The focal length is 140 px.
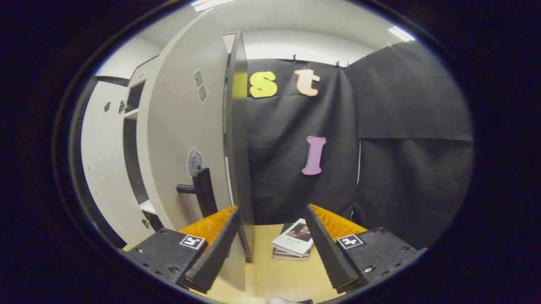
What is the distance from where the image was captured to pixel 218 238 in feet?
0.256

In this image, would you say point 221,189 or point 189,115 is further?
point 221,189

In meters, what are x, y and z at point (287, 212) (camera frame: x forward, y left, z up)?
(0.914, -0.124, -0.478)

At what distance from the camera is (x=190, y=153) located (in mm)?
166

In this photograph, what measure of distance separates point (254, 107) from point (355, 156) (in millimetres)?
829

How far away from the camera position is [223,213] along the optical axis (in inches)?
4.85

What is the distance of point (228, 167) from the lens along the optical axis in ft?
1.074

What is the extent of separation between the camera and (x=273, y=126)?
2.869ft

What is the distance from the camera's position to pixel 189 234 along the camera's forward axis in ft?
0.244

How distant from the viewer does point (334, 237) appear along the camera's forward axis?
0.251 ft

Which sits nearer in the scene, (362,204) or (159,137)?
(159,137)

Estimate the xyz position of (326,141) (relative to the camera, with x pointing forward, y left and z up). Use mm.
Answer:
(881, -388, 108)

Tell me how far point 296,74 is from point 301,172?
0.848 metres

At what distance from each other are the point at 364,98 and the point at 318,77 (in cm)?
40.3

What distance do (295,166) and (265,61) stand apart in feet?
3.165

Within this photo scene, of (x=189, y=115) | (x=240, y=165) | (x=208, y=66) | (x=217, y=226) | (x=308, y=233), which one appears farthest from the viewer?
(x=308, y=233)

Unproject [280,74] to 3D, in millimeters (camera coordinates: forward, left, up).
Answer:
(857, -73, 699)

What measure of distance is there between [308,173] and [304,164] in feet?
0.247

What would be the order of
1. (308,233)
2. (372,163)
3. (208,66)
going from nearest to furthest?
(208,66), (308,233), (372,163)

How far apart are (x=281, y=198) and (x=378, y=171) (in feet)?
2.309

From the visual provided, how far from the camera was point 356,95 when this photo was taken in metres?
0.782

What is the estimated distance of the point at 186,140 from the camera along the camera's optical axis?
0.157m

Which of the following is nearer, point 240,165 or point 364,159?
point 240,165
